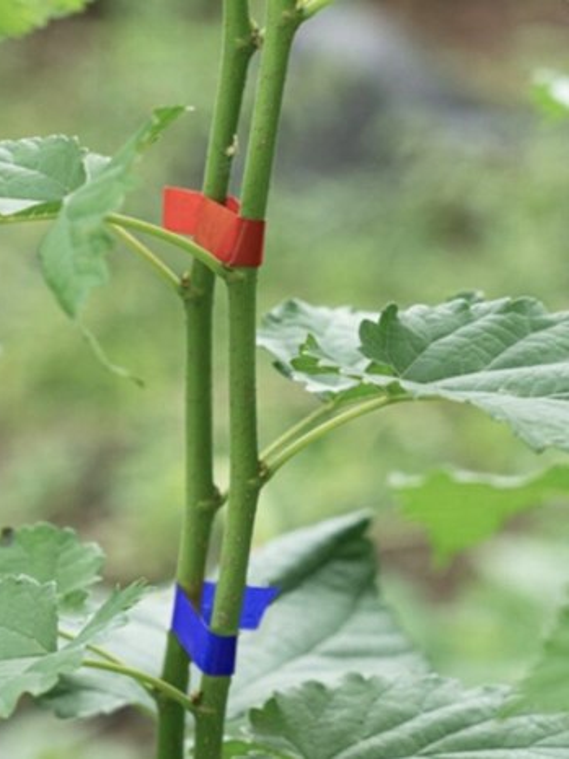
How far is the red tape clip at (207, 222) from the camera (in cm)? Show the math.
Edge pixels: (163, 191), (263, 253)
Real size: about 3.0 cm
Size in pixels = sqrt((263 - 163)^2 + (253 - 191)^2) = 118 px
Focal length: about 4390 px
Depth = focal length * real size / size in pixels = 4390 * 3.0 / 118 = 111.6 cm
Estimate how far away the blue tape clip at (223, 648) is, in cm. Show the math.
Edge pixels: (174, 594), (277, 594)
Real size: about 2.7 cm
Size in pixels = 277 - 174 = 103 px
Depth = focal length * real size / size in pixels = 4390 * 2.7 / 103 = 115.1 cm
